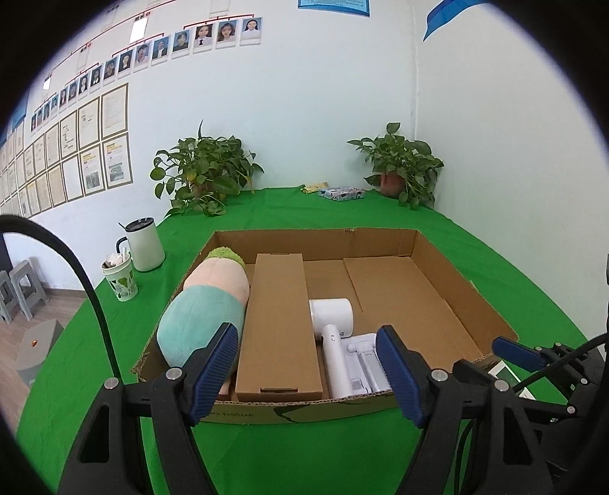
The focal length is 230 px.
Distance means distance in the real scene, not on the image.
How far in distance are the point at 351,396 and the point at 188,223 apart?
80.3 centimetres

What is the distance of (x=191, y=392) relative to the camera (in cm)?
6.7

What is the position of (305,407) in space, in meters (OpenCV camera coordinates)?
(-0.002, 0.130, 0.184)

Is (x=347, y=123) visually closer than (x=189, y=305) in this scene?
No

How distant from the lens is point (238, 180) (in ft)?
3.523

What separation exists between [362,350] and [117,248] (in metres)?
0.569

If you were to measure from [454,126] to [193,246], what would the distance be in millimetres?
1147

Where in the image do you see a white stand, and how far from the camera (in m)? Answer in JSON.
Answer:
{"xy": [365, 361], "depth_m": 0.270}

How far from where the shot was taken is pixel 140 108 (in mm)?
872

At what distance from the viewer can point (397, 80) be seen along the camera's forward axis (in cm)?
94.3

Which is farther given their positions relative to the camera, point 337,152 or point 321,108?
point 337,152

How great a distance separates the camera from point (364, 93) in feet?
3.255

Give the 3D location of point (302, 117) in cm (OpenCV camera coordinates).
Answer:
(-2.3, -76.1, 105.3)

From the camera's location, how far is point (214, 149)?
91.1 cm

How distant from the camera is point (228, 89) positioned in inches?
36.42

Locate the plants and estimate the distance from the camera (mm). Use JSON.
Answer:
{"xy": [206, 171], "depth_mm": 874}

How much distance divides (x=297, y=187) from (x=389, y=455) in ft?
3.997

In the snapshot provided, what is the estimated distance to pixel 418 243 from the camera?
1.658 feet
